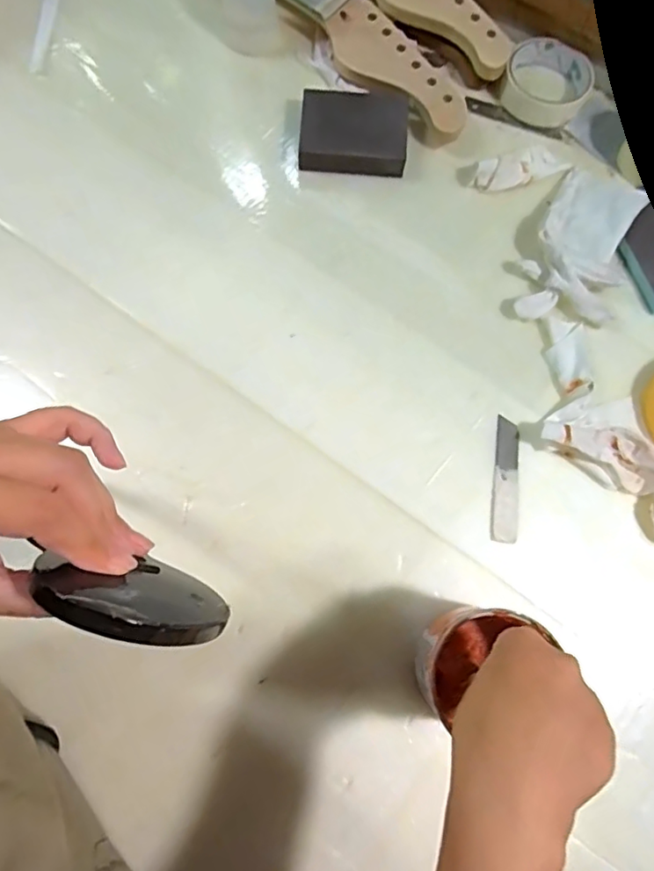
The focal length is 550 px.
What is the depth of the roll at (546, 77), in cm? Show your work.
Edge pixels: (500, 83), (594, 83)
Physical size ~ 9.0 cm
Apparent size = 594 - 500 = 94 px
Distance from the camera = focal length * physical size / apparent size = 550 * 9.0 / 94 = 52.7 cm
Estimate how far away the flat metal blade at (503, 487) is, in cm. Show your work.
Edge pixels: (508, 420), (503, 543)
Physical size ~ 9.9 cm
Apparent size = sqrt((508 - 503)**2 + (543 - 420)**2) = 123 px
Distance from the camera = focal length * physical size / apparent size = 550 * 9.9 / 123 = 44.3 cm
